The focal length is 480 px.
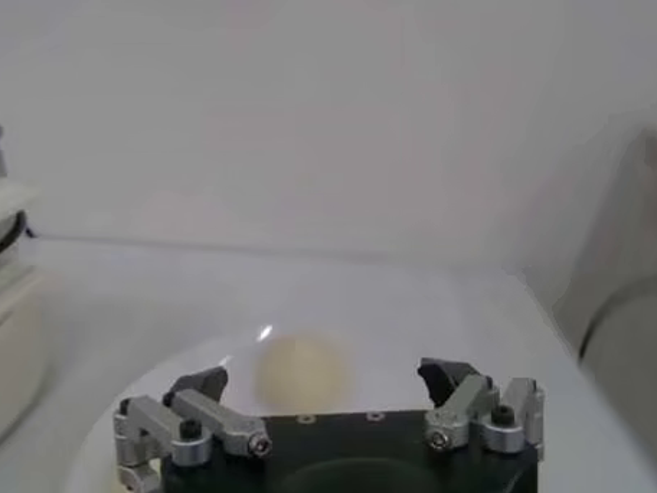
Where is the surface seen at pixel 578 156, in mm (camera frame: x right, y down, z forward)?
(298, -107, 588)

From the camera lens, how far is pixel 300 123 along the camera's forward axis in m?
0.596

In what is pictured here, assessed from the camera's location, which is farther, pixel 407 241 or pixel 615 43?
pixel 407 241

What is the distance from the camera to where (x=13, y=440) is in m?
0.349

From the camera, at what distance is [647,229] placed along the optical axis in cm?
61.8

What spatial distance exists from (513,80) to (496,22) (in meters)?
0.066

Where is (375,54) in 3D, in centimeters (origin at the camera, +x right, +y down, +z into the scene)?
(5.3, -21.9, 55.4)

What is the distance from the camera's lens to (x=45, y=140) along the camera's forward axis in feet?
2.075

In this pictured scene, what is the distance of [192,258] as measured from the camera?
65.7 cm

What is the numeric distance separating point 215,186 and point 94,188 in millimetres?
178

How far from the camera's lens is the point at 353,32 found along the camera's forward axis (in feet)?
1.790

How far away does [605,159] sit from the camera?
1.923ft

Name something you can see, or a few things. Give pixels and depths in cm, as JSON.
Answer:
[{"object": "bun", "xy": [303, 371], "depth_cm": 42.3}]

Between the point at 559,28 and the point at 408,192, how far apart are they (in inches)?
9.42

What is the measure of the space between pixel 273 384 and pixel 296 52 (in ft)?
1.241

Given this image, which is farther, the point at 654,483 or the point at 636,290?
the point at 636,290

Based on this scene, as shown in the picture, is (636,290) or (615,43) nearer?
(615,43)

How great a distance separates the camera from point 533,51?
54.0cm
